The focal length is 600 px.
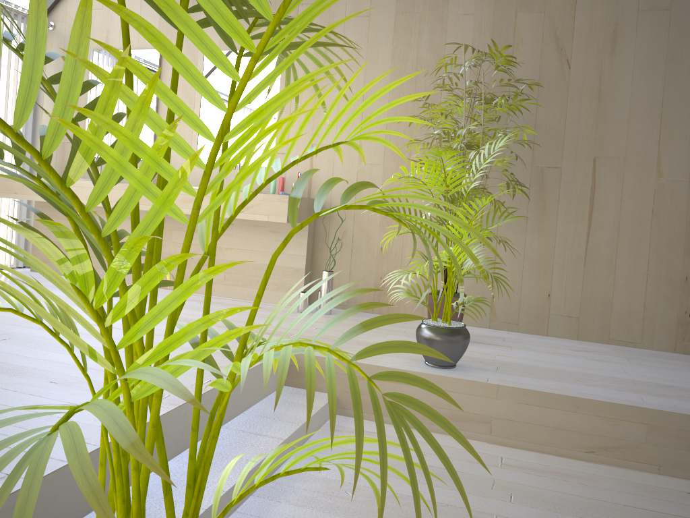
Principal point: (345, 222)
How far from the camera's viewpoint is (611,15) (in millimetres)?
3739

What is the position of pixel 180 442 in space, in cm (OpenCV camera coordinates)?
(-57, 76, 206)

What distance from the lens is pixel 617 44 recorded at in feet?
12.2

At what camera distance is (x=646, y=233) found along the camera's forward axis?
3.68 m

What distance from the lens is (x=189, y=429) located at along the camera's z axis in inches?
83.0

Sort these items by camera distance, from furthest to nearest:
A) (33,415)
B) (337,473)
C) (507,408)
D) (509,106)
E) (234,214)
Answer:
(509,106) > (507,408) > (337,473) > (234,214) > (33,415)

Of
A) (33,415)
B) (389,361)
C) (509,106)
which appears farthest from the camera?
(509,106)

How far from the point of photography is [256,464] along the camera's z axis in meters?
2.03

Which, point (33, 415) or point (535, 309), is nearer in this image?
point (33, 415)

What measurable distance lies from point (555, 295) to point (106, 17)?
406 centimetres

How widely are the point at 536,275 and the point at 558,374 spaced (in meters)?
1.08

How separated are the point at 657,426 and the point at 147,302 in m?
3.00

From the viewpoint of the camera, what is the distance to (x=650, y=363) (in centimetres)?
328

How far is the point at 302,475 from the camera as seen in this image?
2.18 metres

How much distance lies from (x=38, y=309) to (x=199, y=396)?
0.79ft

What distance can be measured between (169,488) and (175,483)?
1264mm

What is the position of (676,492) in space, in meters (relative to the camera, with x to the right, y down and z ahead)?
(1.27, 1.03, 2.28)

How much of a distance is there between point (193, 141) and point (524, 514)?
3543 millimetres

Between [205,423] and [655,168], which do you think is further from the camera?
[655,168]

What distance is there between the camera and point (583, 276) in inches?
149

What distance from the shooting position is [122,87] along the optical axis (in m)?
0.53

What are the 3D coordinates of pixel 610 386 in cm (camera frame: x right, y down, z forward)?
(122, 75, 273)

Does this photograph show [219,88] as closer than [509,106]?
No
